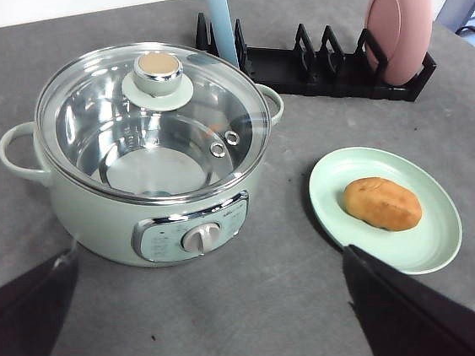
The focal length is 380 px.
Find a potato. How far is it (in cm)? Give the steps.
Pixel: (375, 199)
Endpoints: (373, 224), (392, 182)
Apparent span = sqrt((392 - 373)^2 + (224 - 182)^2) = 46 px
True span: about 6.0 cm
Depth = focal length * true span / apparent span = 380 * 6.0 / 46 = 49.6 cm
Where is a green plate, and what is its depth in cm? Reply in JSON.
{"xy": [423, 249], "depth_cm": 49.7}
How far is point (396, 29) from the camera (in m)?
0.618
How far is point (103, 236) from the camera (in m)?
0.376
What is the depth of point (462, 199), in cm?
57.0
